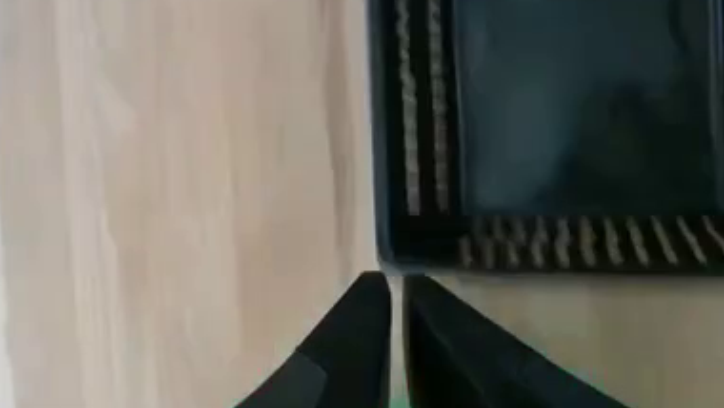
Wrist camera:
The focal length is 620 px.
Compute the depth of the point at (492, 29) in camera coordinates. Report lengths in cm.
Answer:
22.2cm
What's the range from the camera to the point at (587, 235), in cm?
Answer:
20.3cm
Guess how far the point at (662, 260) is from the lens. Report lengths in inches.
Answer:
7.2in
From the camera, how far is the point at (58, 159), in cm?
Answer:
29.0cm
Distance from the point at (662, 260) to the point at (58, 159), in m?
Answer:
0.260m
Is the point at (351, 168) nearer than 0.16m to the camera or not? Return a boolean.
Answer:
false
